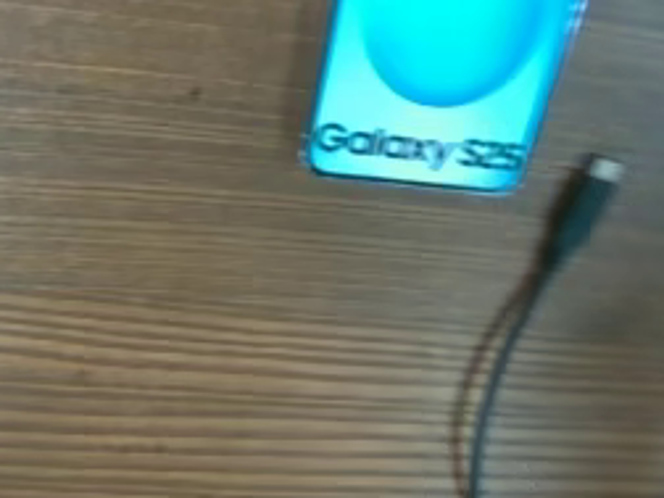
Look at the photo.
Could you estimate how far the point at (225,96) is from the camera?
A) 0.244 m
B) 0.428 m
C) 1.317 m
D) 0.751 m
A) 0.244 m
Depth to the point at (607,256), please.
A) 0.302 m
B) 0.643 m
A) 0.302 m
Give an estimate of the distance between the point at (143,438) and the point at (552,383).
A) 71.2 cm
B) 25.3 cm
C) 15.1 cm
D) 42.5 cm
C) 15.1 cm
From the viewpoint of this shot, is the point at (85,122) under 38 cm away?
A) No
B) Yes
B) Yes
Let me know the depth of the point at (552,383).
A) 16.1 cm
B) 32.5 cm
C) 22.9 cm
B) 32.5 cm
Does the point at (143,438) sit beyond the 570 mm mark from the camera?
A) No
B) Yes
A) No
